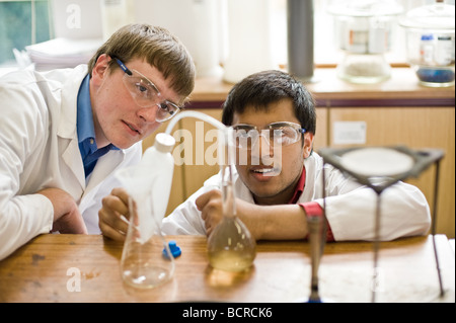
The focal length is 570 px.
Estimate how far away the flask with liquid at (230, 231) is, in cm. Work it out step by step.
Edge pixels: (230, 127), (230, 272)
Real size ≈ 26.4 cm
Size in the image = 272 − 127 = 145 px
Depth = focal length × real size / size in the image = 570 × 26.4 / 145 = 103.8 cm
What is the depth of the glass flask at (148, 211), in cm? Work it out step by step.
Edge pixels: (157, 134), (156, 287)
Real size ≈ 27.3 cm
Size in the image = √((157 − 156)² + (287 − 134)²) = 153 px
Depth = focal length × real size / size in the image = 570 × 27.3 / 153 = 101.7 cm
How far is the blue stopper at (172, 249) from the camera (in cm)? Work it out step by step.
Edge pixels: (162, 250), (181, 250)
Real size ≈ 3.8 cm
Size in the image = 181 − 162 = 19 px
Depth = focal length × real size / size in the image = 570 × 3.8 / 19 = 114.0 cm
